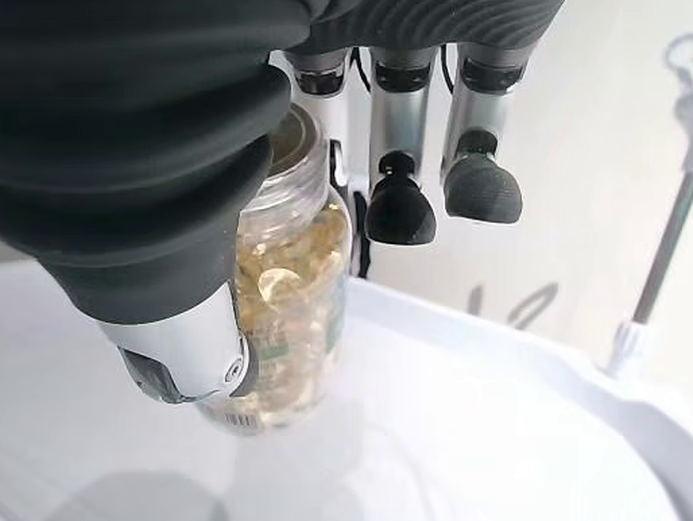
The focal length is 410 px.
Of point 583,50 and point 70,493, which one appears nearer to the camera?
point 70,493

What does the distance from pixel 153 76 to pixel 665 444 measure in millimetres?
465

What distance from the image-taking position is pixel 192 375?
91mm

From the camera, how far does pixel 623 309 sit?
0.620m

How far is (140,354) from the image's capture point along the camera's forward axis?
83 mm

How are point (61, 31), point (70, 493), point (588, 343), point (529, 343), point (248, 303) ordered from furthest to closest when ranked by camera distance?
point (588, 343), point (529, 343), point (70, 493), point (248, 303), point (61, 31)

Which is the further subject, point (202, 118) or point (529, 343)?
point (529, 343)

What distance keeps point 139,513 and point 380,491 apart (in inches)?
6.00

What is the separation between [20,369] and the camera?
0.962 ft

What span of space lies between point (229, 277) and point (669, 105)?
27.08 inches

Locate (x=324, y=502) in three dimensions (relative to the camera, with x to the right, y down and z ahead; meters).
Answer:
(-0.014, 0.158, 0.276)

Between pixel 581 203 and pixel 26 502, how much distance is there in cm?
69.5

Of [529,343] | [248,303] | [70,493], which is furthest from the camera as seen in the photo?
[529,343]

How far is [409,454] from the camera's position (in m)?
0.334

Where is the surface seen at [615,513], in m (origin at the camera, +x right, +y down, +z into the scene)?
(0.203, 0.190, 0.308)

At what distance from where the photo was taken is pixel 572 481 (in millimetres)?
338

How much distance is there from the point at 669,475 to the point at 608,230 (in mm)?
383

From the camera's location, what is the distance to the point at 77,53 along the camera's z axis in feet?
0.139

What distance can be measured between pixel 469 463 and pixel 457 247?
426 mm

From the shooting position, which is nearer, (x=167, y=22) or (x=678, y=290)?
(x=167, y=22)

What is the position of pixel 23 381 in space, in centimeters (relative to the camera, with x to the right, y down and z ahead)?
(-21.5, 8.1, 28.4)

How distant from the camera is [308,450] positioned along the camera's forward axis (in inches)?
12.31

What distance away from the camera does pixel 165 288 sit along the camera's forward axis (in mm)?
71
